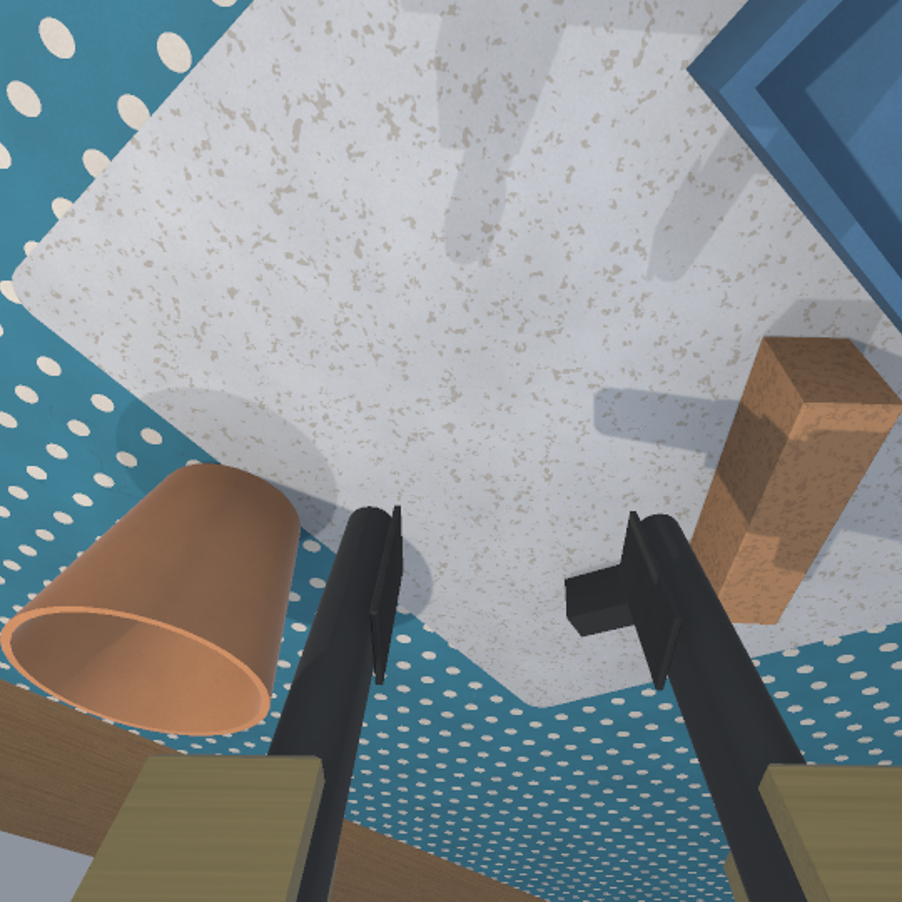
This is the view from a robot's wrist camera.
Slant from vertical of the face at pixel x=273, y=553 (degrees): 10
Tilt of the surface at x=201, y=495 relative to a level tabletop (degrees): 80
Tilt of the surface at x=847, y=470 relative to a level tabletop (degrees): 0
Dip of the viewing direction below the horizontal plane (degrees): 49
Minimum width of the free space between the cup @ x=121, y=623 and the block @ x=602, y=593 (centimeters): 12.0
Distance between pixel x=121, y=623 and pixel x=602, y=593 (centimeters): 20.2
